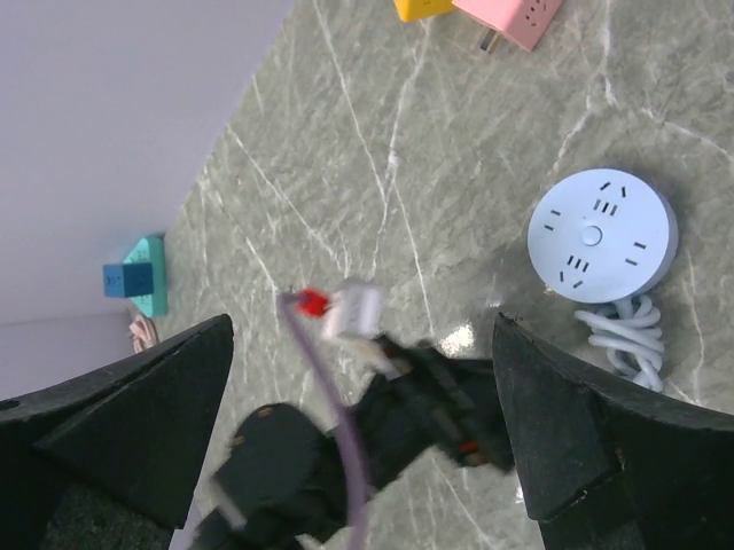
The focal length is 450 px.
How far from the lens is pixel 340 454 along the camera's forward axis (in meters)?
0.25

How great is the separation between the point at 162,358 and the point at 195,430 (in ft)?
0.09

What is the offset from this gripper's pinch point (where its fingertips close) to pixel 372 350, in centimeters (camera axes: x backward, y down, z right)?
(-15.7, 3.4, 0.3)

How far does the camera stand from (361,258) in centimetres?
52.8

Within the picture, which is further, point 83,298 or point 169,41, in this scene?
point 83,298

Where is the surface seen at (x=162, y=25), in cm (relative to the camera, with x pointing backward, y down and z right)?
(-52.2, -29.0, -25.0)

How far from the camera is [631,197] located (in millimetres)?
316

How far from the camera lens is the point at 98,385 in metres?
0.09

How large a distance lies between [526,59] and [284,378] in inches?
19.41

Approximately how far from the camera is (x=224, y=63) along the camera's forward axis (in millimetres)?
604

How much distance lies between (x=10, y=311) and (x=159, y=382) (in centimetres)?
97.7

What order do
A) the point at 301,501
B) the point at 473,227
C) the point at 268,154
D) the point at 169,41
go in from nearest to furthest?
the point at 301,501, the point at 473,227, the point at 169,41, the point at 268,154

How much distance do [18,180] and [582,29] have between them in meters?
0.70

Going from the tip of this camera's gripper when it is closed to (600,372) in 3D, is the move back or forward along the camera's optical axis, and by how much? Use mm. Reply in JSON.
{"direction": "back", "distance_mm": 53}

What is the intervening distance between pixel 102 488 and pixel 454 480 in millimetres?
444

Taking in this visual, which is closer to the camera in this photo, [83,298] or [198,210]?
[198,210]

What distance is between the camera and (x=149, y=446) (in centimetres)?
9.7

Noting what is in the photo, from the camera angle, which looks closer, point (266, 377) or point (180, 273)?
point (266, 377)

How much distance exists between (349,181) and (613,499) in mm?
487

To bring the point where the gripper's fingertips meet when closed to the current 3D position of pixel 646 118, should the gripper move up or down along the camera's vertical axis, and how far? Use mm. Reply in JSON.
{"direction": "up", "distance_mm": 134}

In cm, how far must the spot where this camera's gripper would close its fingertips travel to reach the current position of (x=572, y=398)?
7.7

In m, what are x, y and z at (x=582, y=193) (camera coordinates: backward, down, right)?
(-0.339, -0.060, 0.156)

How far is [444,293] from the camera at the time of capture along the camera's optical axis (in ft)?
1.50

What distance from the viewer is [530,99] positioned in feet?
1.27

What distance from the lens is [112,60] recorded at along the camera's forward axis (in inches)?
20.86

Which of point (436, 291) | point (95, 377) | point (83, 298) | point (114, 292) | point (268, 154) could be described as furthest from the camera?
point (83, 298)

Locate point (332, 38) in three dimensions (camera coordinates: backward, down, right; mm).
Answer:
(-533, -279, -52)
